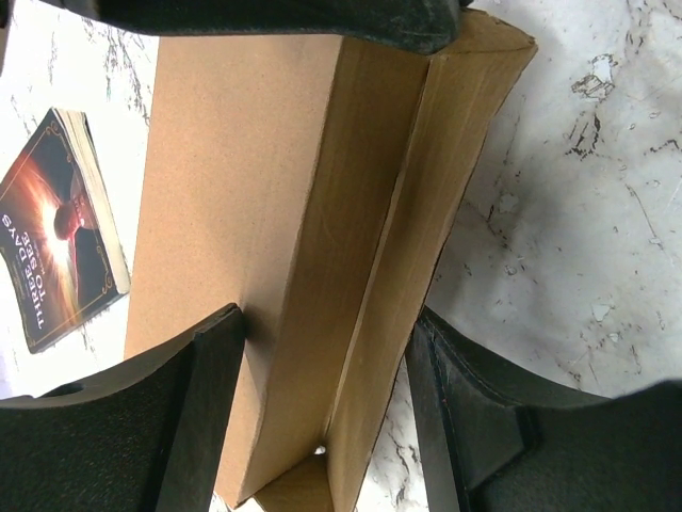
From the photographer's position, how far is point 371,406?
0.151 m

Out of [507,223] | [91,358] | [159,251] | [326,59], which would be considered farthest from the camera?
[91,358]

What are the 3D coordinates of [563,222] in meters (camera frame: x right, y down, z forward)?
(0.069, -0.012, 0.131)

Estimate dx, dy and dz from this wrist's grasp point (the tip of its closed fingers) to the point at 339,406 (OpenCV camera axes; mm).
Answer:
(5, 42, 25)

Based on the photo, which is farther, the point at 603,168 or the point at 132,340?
the point at 132,340

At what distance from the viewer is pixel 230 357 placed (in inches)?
4.96

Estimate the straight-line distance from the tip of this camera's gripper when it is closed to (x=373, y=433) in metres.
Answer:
0.047

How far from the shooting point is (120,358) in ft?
1.030

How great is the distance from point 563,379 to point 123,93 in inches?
11.97

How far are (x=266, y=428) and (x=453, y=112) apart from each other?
0.401 ft

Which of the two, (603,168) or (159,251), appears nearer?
(603,168)

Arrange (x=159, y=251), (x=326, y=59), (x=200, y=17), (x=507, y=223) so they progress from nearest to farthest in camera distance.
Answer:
(x=200, y=17), (x=326, y=59), (x=507, y=223), (x=159, y=251)

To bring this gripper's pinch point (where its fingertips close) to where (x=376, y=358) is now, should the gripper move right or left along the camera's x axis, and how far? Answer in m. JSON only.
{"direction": "right", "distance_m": 0.019}

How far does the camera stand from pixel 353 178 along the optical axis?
13.0 centimetres

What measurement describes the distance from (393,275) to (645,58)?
3.75 inches

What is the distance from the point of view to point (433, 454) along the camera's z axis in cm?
10.4

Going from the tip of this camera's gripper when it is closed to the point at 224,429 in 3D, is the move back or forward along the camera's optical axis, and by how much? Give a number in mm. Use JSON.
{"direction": "back", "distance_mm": 30}

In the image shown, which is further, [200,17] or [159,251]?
[159,251]

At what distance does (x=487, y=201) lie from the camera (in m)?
0.144

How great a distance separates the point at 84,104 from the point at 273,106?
0.878 feet

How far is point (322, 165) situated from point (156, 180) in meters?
0.083

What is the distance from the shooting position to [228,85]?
13.6cm

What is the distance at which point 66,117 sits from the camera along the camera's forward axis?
30.1cm

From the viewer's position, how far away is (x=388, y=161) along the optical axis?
13.7 cm

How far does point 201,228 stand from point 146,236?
37 millimetres

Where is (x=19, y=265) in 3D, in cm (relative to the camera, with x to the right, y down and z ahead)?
(-31.2, 0.3, 39.7)

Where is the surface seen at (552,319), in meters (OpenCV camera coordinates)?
(0.067, 0.019, 0.135)
